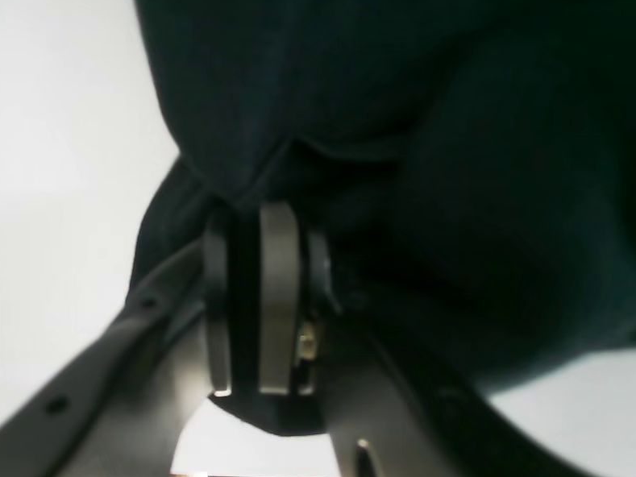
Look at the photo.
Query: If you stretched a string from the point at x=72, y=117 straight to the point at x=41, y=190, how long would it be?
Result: 38 mm
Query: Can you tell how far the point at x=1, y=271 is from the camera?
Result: 196 mm
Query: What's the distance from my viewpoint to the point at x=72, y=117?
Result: 163 mm
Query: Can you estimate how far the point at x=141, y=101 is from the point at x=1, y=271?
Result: 119 mm
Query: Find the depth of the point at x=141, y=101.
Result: 156 mm
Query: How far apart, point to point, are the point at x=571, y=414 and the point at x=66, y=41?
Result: 230 mm
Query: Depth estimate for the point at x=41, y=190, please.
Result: 177 mm
